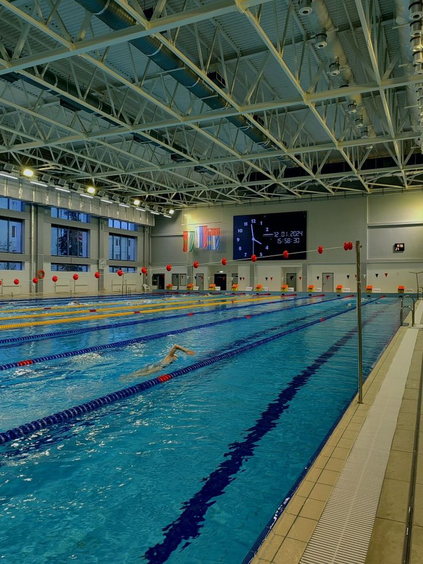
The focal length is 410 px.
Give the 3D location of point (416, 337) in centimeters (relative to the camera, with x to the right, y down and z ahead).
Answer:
(414, 112, 826)

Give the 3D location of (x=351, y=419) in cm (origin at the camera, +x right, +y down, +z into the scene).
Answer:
(124, 121, 361)

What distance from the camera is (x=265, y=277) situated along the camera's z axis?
28250mm

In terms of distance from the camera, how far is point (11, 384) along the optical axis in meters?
5.21

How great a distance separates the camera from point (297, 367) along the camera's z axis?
621 centimetres

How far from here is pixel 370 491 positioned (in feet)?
7.56

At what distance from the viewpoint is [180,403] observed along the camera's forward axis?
14.8 ft

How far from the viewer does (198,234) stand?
29.5 metres

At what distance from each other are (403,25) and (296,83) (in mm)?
2504

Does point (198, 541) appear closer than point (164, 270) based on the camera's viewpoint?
Yes

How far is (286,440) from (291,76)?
8.33 metres

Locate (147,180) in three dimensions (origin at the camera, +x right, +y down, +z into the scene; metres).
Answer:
(-3.34, -5.31, 21.31)

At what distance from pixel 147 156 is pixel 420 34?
49.5 feet

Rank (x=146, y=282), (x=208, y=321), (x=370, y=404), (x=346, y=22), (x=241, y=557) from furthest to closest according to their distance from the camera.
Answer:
(x=146, y=282) > (x=208, y=321) > (x=346, y=22) > (x=370, y=404) > (x=241, y=557)

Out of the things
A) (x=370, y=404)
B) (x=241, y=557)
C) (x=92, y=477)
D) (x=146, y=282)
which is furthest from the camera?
(x=146, y=282)

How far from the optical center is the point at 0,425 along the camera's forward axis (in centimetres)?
384

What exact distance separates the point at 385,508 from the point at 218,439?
5.50ft

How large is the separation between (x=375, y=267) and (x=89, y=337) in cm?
2056

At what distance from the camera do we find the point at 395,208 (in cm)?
2422

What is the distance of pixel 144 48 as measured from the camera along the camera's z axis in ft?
27.3

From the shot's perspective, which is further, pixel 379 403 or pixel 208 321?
pixel 208 321

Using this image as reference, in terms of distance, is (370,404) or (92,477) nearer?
(92,477)

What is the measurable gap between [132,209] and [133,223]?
6.09 feet
